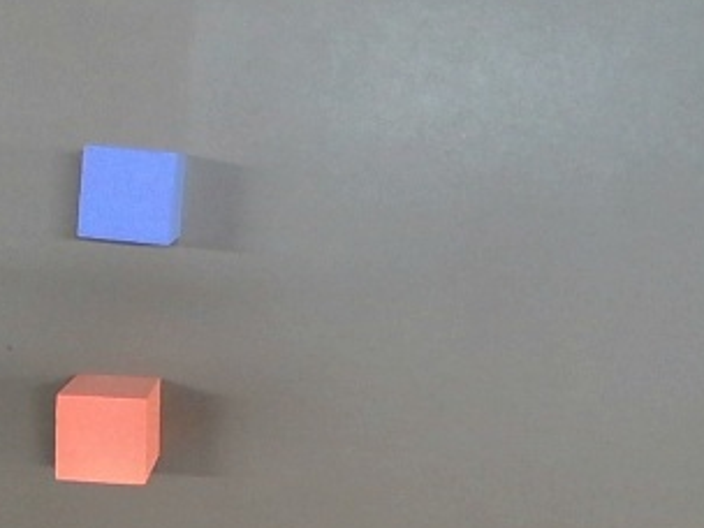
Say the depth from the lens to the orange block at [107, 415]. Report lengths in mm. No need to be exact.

about 599 mm

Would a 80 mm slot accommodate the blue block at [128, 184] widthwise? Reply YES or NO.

YES

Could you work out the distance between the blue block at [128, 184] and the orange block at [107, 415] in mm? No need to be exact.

about 156 mm

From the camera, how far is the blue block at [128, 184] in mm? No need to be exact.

about 575 mm

